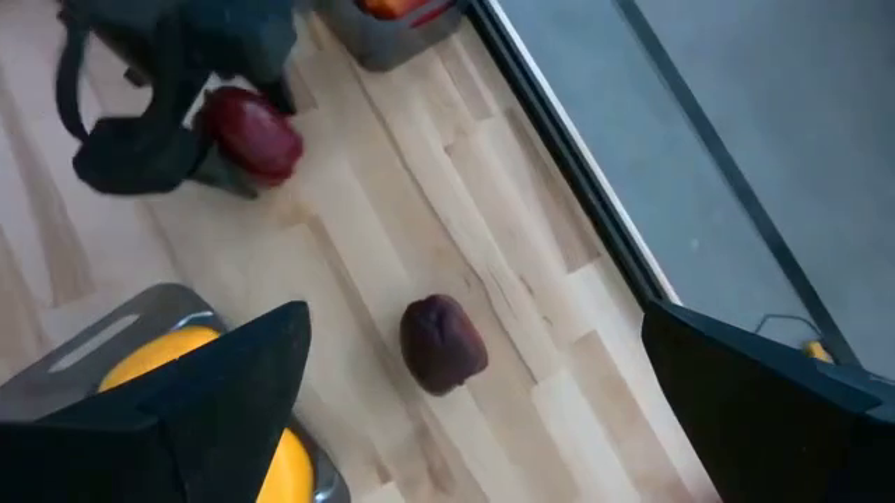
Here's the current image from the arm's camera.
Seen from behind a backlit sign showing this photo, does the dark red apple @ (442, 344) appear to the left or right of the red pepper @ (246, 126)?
Left
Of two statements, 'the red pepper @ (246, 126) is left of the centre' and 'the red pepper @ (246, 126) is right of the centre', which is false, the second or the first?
The second
